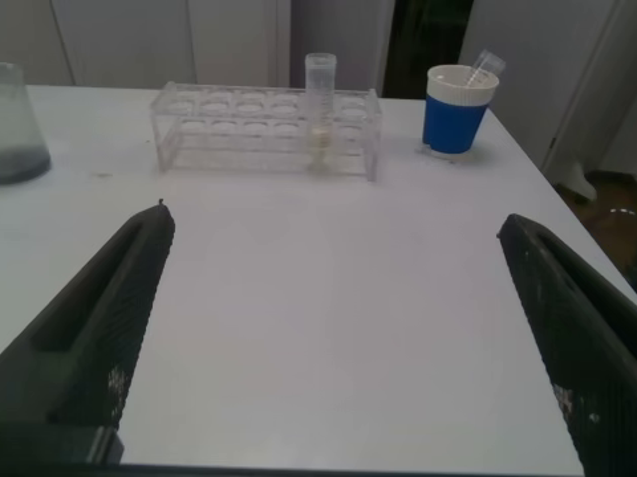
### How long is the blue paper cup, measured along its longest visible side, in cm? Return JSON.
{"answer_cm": 10.3}

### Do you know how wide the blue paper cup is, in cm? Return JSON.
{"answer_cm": 6.4}

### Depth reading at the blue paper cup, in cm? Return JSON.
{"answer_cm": 47.1}

